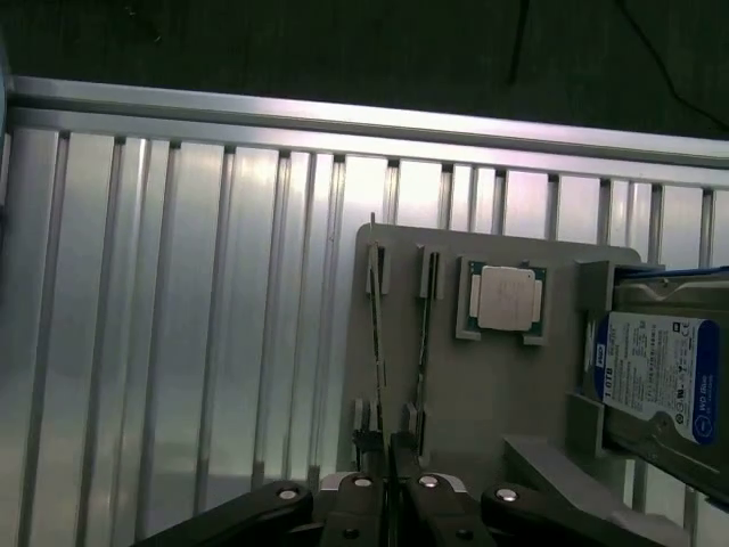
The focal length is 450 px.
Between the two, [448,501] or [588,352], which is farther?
[588,352]

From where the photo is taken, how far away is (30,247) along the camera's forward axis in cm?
31.6

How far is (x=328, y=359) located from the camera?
1.049 feet

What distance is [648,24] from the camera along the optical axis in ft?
4.063

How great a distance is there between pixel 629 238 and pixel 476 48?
1.048 meters

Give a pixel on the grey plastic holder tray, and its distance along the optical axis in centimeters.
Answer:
(480, 399), 31.8 centimeters

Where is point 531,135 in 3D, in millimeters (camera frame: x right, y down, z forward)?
(125, -107, 333)

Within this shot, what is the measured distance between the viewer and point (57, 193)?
32.0 cm

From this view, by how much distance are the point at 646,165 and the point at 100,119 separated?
1.329 ft

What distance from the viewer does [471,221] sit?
0.330 metres

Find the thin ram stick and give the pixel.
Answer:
(377, 343)

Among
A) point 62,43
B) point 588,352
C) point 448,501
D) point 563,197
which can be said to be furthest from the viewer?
point 62,43

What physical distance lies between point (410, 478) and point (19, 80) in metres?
0.382

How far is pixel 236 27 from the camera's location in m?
1.171

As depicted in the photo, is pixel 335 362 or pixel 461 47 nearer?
pixel 335 362

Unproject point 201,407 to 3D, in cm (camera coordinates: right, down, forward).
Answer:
(-11.5, 9.1, 31.5)

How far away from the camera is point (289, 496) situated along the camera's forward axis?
3.90 inches

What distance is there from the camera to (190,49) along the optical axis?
3.822 feet

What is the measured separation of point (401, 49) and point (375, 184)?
101.5 cm
